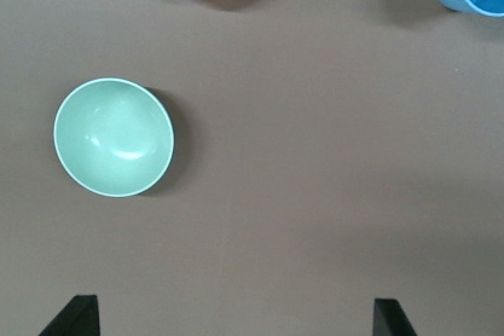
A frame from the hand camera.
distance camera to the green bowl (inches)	22.4
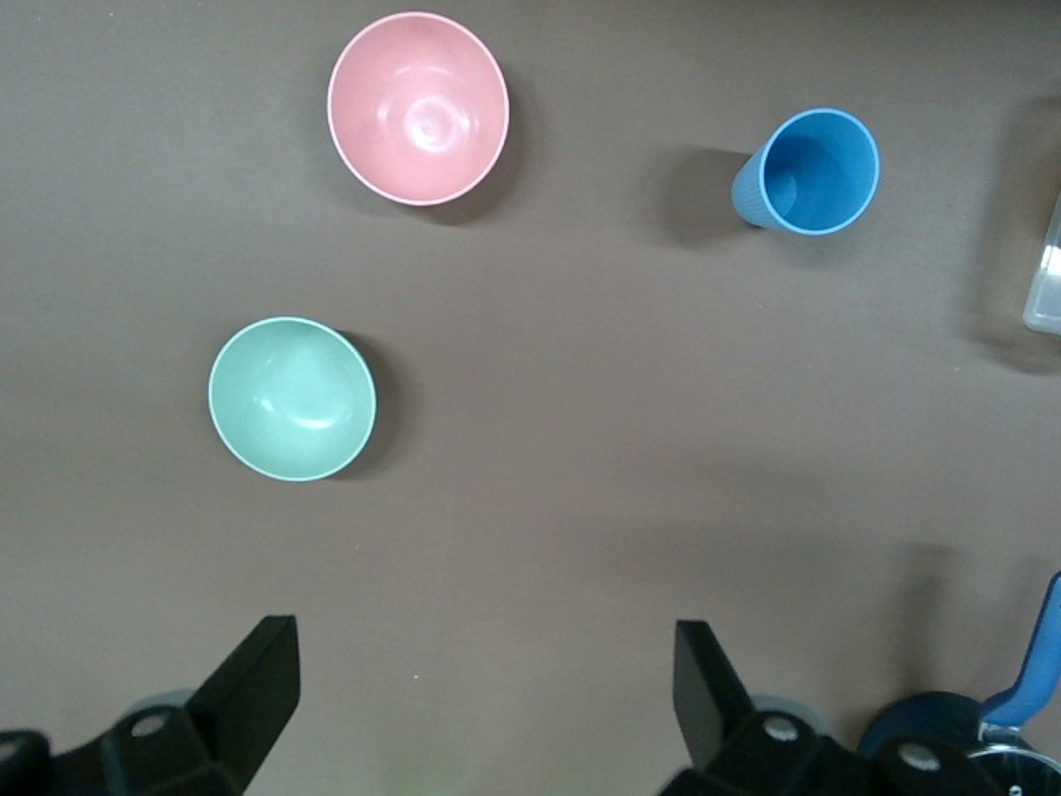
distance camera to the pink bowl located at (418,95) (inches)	20.3
